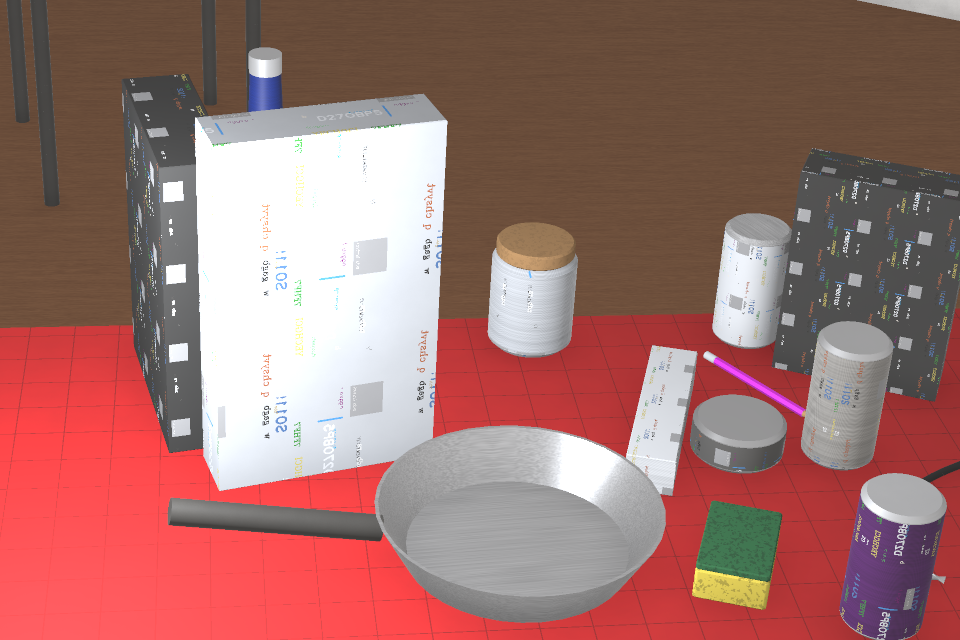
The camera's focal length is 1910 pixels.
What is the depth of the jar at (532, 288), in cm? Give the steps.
Physical size: about 13.0 cm
Opposite edges: (528, 357), (537, 223)
Size in pixels = sqrt((537 - 528)^2 + (357 - 223)^2) = 134 px
Depth = focal length * physical size / size in pixels = 1910 * 13.0 / 134 = 185.3 cm
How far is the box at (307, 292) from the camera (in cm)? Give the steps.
Physical size: about 20.2 cm
Opposite edges: (199, 295), (439, 289)
Size in pixels = sqrt((439 - 199)^2 + (295 - 289)^2) = 240 px
Depth = focal length * physical size / size in pixels = 1910 * 20.2 / 240 = 160.8 cm
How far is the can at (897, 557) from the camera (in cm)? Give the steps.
Physical size: about 6.4 cm
Opposite edges: (850, 549), (934, 565)
Size in pixels = sqrt((934 - 850)^2 + (565 - 549)^2) = 86 px
Depth = focal length * physical size / size in pixels = 1910 * 6.4 / 86 = 142.1 cm
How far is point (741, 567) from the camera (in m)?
1.527
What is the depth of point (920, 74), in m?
4.256
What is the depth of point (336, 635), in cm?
148.3
